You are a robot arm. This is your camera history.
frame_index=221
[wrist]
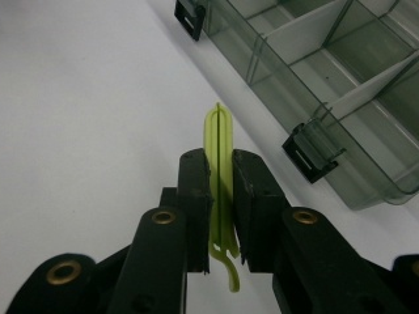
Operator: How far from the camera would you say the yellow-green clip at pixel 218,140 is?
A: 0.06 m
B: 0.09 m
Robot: B
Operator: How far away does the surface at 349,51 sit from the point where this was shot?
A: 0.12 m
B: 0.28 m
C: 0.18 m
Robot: C
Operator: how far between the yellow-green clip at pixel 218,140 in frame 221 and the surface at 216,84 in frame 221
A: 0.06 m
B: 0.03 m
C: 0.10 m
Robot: C
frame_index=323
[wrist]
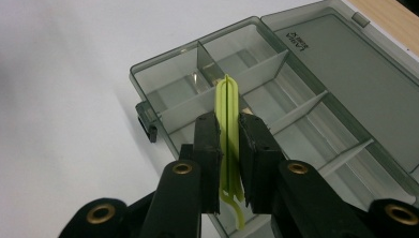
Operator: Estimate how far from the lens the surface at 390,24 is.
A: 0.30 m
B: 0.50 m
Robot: A
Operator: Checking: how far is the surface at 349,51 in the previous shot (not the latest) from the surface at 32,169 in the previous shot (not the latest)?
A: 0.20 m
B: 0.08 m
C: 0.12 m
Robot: A
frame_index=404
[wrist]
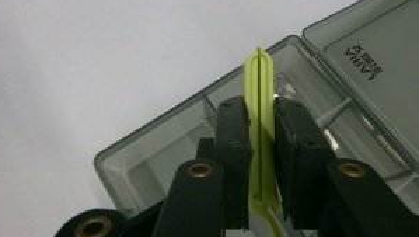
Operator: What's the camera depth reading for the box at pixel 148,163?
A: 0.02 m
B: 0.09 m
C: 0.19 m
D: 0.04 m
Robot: C
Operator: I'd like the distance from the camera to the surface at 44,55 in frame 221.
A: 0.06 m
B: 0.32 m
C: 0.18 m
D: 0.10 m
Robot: C
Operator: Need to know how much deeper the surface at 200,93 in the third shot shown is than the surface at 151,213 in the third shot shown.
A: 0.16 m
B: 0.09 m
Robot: B
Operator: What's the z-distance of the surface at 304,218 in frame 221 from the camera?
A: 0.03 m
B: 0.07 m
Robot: B
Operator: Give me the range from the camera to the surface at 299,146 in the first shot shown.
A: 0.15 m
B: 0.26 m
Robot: A
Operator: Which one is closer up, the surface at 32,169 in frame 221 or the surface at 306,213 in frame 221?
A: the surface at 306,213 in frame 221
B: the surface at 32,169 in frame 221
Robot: A
